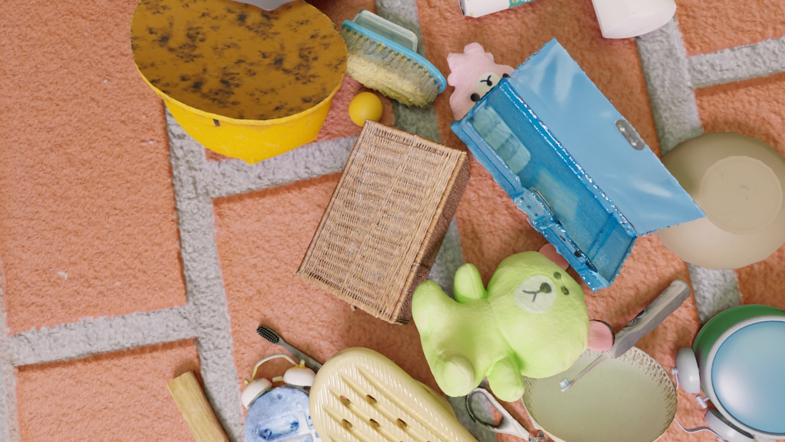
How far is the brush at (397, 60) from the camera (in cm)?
65.2
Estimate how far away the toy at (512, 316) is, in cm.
57.7
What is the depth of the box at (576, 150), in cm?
55.3
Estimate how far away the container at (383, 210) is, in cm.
60.3
